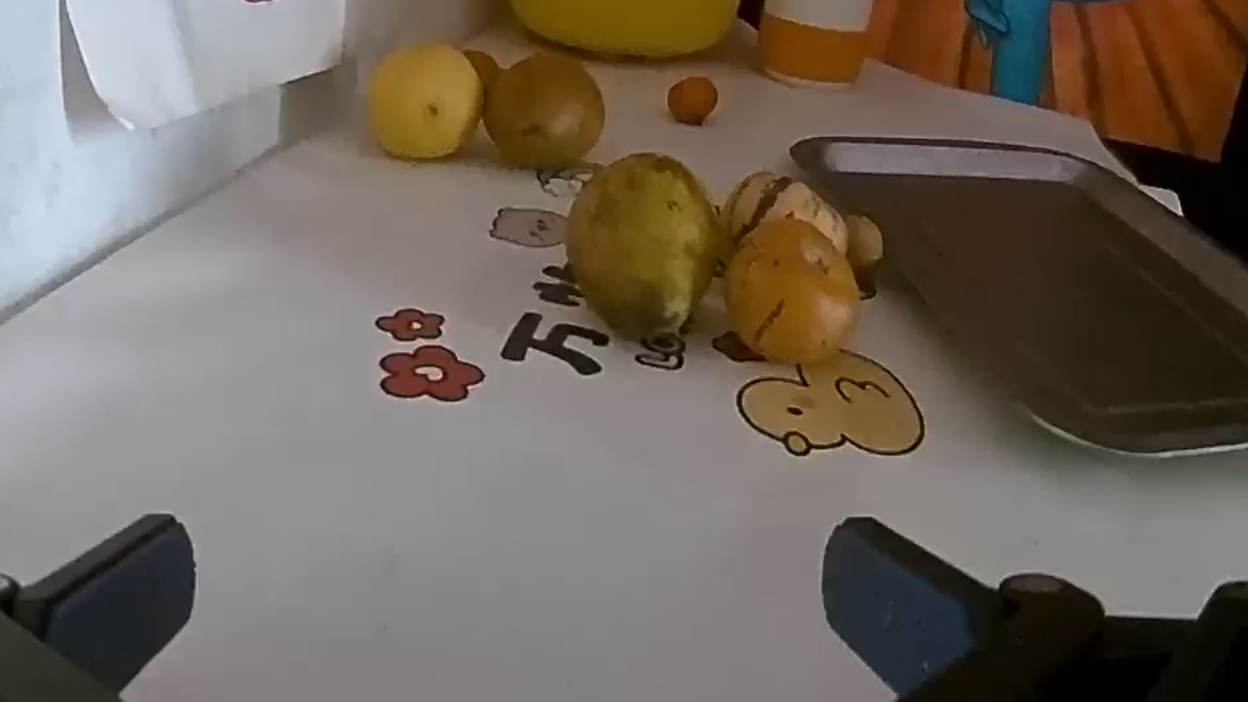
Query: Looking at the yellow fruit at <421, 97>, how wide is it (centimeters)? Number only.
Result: 5.2
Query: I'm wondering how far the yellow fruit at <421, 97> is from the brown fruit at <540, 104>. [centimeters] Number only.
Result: 5.3
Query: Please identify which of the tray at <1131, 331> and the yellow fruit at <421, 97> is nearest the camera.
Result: tray
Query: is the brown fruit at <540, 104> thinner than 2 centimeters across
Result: no
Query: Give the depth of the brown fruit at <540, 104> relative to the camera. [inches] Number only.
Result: 17.2
